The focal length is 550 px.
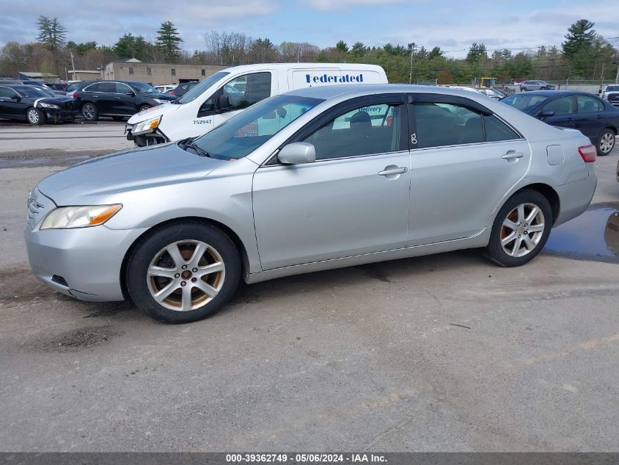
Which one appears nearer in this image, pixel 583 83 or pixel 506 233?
pixel 506 233

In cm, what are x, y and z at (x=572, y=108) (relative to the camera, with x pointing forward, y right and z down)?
(1325, 634, -299)

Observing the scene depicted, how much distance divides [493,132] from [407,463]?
334cm

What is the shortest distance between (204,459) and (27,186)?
7.75m

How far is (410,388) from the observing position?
3.22 m

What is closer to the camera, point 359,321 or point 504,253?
point 359,321

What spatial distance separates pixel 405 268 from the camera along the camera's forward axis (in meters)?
5.27

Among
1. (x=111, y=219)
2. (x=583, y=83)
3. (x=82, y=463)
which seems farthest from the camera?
(x=583, y=83)

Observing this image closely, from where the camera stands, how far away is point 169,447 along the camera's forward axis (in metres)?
2.71

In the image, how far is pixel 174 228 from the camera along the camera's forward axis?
3.84 m

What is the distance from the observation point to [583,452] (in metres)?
2.70

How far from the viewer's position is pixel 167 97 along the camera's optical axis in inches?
906

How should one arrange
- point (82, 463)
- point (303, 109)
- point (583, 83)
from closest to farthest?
point (82, 463), point (303, 109), point (583, 83)

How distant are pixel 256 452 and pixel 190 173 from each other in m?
2.08

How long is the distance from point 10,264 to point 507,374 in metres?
4.53

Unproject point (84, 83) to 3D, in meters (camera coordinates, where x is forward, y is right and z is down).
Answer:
(26.51, -10.84, -7.18)

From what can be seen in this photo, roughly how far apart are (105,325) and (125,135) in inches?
559

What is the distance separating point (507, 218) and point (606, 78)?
79.6 m

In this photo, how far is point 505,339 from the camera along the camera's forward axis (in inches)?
151

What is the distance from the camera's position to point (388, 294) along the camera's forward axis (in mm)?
4625

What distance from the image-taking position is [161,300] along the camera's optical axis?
3913mm

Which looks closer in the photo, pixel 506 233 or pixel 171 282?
pixel 171 282

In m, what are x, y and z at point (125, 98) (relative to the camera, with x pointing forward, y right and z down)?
(22.44, -7.53, -5.48)
